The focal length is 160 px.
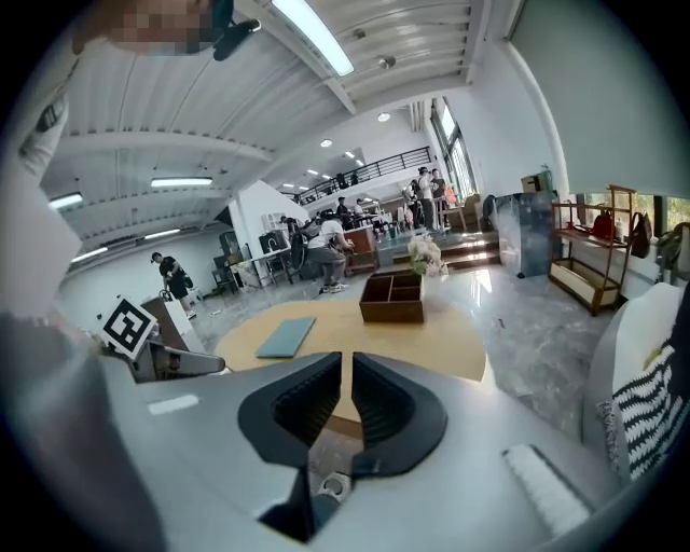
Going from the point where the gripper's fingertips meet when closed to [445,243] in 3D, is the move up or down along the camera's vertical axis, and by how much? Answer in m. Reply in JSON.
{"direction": "up", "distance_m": 0.495}

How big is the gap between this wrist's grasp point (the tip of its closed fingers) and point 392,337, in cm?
34.2

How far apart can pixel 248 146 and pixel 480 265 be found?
402.8 cm

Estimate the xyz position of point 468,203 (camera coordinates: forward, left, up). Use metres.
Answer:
(2.691, -2.443, 1.398)

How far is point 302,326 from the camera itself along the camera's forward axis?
563 millimetres

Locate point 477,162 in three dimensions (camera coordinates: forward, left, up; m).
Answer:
(2.221, -2.449, 2.085)

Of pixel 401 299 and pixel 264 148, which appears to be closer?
pixel 401 299

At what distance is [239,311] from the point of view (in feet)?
8.137

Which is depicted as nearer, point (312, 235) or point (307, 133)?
point (312, 235)

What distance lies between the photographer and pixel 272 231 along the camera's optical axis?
382.1cm

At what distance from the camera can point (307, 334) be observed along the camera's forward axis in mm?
516

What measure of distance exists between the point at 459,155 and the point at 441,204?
179.7 cm

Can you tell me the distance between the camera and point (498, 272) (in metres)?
1.351

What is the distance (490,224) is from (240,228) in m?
5.717

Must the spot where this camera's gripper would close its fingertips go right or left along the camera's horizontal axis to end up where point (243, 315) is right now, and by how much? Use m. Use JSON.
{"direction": "left", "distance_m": 1.636}

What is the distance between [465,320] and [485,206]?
2.735 meters

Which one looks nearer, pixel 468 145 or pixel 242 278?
pixel 468 145

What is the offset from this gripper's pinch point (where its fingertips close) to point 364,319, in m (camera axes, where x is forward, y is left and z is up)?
(0.402, -0.062, -0.101)

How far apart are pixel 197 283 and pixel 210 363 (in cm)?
591.7

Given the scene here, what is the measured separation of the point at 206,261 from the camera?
14.068 ft

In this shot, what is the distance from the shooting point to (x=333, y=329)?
0.514 m

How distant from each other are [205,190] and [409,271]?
15.453ft

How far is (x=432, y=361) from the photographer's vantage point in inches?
11.34

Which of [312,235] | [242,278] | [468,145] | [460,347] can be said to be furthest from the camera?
[242,278]

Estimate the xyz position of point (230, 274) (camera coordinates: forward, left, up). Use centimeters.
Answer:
(408.6, 340.5, -6.7)

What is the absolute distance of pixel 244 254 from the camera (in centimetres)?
415.0

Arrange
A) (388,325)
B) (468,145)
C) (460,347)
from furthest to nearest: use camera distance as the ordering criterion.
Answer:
(468,145), (388,325), (460,347)
